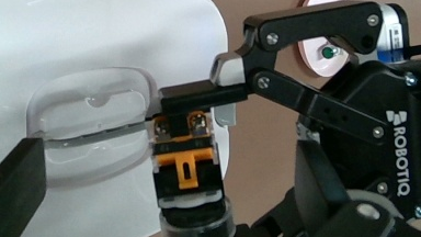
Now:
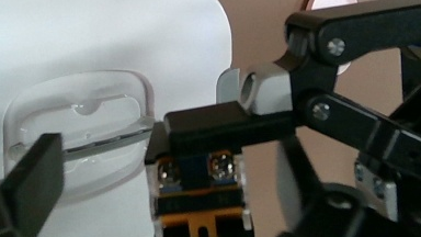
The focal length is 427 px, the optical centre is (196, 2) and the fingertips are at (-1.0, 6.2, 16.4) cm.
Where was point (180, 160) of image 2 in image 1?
[169, 117]
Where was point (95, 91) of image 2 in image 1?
[105, 86]
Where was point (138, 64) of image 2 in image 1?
[143, 62]
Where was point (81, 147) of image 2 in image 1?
[95, 133]
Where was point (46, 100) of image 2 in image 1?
[63, 93]
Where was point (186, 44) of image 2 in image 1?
[186, 44]
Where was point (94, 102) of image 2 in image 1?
[105, 96]
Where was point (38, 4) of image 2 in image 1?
[55, 9]
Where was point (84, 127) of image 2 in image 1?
[96, 118]
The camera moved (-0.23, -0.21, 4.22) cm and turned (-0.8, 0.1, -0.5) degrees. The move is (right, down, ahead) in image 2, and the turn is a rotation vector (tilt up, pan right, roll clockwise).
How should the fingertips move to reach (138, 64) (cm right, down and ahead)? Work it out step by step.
In image 1: (143, 62)
Lens distortion: small
With the camera's turn undone = (143, 62) rotated by (0.8, -0.1, 0.5) degrees = (142, 55)
Shift in y = 55 − 64 = -9 px, too small to triangulate
Depth by eye ≈ 35.2 cm
Right of the camera = (x − centre x) × depth ÷ focal length = (138 − 196) × 35.2 ÷ 427 = -4.8 cm
Down from the camera = (y − centre y) × depth ÷ focal length = (64 − 2) × 35.2 ÷ 427 = 5.1 cm
From the fingertips = (right, down, depth) − fingertips = (-4.8, 5.1, 35.2) − (-1.0, 6.2, 16.4) = (-3.8, -1.1, 18.8) cm
Would closing now pinch that exact spot? no
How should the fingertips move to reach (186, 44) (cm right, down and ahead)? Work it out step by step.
In image 1: (186, 44)
Lens distortion: small
With the camera's turn undone = (186, 44) rotated by (0.8, -0.1, 0.5) degrees = (185, 38)
Shift in y = 38 − 44 = -6 px, too small to triangulate
Depth by eye ≈ 38.5 cm
Right of the camera = (x − centre x) × depth ÷ focal length = (186 − 196) × 38.5 ÷ 427 = -0.9 cm
Down from the camera = (y − centre y) × depth ÷ focal length = (44 − 2) × 38.5 ÷ 427 = 3.8 cm
From the fingertips = (right, down, depth) − fingertips = (-0.9, 3.8, 38.5) − (-1.0, 6.2, 16.4) = (0.1, -2.4, 22.1) cm
Would closing now pinch that exact spot? no
